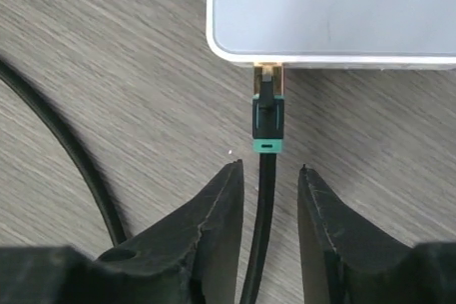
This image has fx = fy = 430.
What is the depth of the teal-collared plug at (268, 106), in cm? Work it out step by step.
Actual size ≈ 3.4 cm
Edge pixels: (268, 65), (268, 153)
Apparent size = 153 - 65 = 88 px
Depth = focal length · actual size / apparent size = 430 · 3.4 / 88 = 16.6 cm
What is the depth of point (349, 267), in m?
0.063
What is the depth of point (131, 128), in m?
0.199
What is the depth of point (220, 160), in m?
0.199
